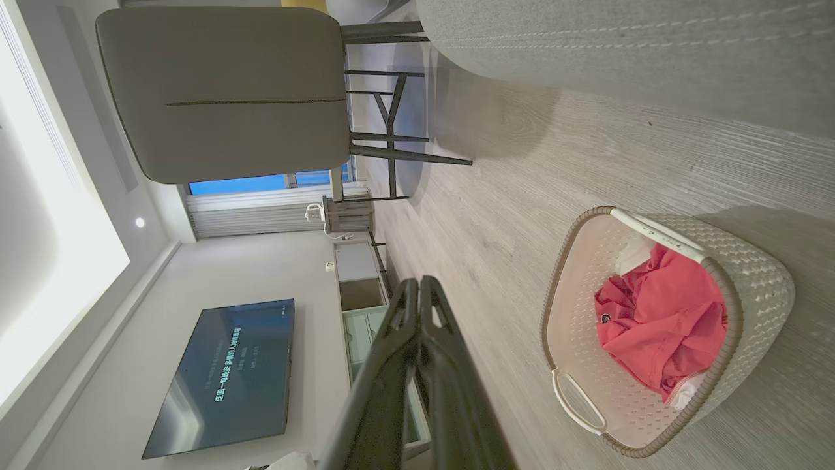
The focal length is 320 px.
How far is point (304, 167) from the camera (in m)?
0.963
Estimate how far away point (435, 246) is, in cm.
159.7
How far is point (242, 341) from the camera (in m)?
2.225
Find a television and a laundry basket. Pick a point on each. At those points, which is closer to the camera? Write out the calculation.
Television: at (224, 405), depth ≈ 181.9 cm
Laundry basket: at (607, 400), depth ≈ 46.7 cm
Depths: 46.7 < 181.9
Answer: laundry basket
